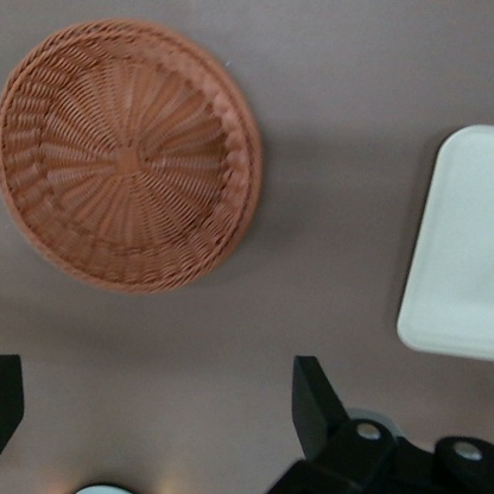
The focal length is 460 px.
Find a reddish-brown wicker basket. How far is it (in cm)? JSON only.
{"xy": [127, 156], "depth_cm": 52.6}
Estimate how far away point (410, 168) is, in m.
0.492
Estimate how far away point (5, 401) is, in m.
0.135
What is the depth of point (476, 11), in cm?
43.8
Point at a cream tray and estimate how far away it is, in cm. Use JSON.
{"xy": [489, 246], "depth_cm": 50.2}
